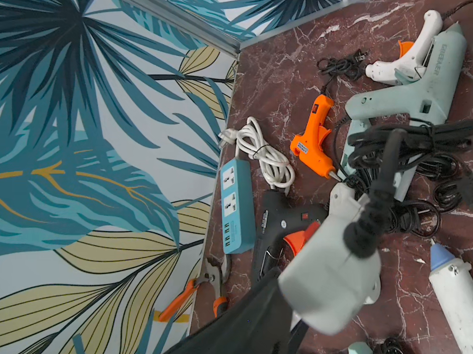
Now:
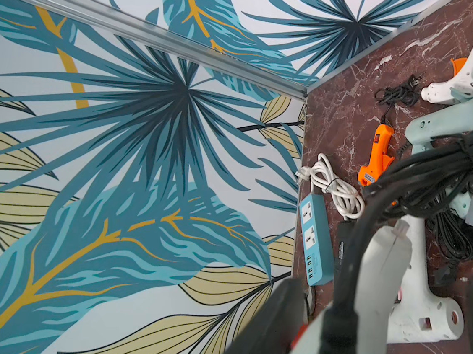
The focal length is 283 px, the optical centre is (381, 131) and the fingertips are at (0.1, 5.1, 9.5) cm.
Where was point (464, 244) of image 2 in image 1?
[390, 217]
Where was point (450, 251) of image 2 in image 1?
[374, 223]
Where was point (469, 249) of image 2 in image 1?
[394, 223]
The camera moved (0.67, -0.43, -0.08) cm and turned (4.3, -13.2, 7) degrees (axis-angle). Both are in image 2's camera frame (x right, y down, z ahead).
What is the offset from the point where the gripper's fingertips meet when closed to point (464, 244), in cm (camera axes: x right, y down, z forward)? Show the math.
In image 1: (390, 217)
Lens distortion: small
Corrected for the turn = (390, 217) rotated by (-4.3, 13.2, -7) degrees = (471, 239)
Shift in x = 471 - 464 = 7 px, too small to triangulate
Estimated depth ~ 32.0 cm
Right of the camera ~ 9.4 cm
Down from the camera ~ 11.9 cm
From the fingertips = (right, down, depth) - fingertips = (9.4, 11.9, 32.0) - (0.1, 5.1, 9.5) = (9.3, 6.8, 22.5) cm
Between the fingers? no
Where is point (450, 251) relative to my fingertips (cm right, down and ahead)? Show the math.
In image 1: (374, 223)
Lens distortion: small
Corrected for the turn = (374, 223) rotated by (-4.3, 13.2, -7) degrees = (454, 246)
Shift in y = 246 - 251 = -5 px, too small to triangulate
Estimated depth ~ 31.9 cm
Right of the camera ~ 7.8 cm
Down from the camera ~ 12.7 cm
From the fingertips = (right, down, depth) - fingertips = (7.8, 12.7, 31.9) - (0.1, 5.1, 9.5) = (7.7, 7.6, 22.4) cm
Between the fingers? no
